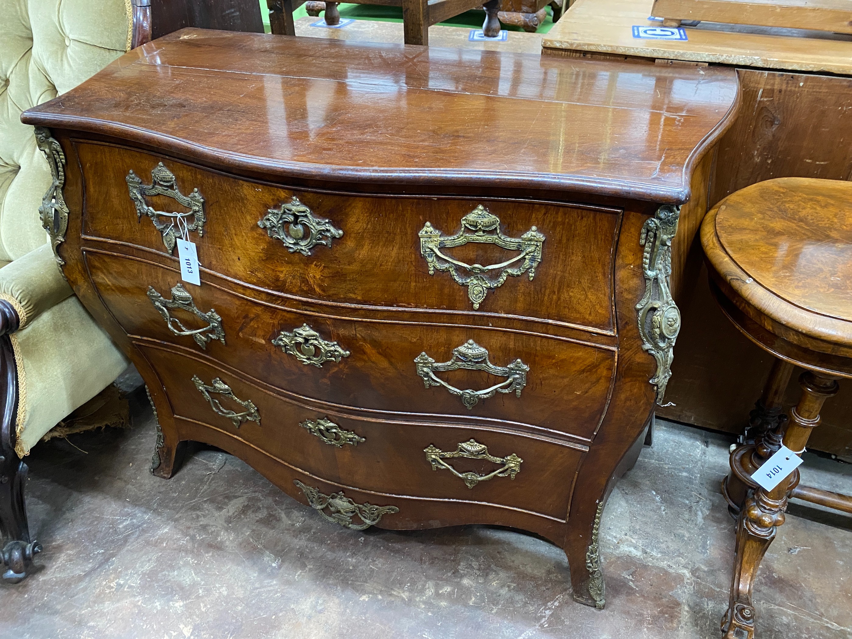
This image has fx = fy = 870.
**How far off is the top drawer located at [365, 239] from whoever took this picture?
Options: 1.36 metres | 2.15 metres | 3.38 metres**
1.36 metres

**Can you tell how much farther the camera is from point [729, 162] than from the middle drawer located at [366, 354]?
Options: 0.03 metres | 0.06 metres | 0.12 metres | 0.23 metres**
0.23 metres

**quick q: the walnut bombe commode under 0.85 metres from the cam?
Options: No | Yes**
No

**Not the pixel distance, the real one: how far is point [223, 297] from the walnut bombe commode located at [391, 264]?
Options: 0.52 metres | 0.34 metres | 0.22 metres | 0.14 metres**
0.34 metres

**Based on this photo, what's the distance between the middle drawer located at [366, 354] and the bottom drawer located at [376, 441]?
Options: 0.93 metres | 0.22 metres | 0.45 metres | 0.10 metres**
0.22 metres

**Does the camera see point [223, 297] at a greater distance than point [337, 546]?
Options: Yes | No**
No

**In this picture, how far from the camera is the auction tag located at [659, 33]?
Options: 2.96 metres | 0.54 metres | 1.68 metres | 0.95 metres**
1.68 metres

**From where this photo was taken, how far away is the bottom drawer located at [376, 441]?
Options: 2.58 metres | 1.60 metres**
1.60 metres

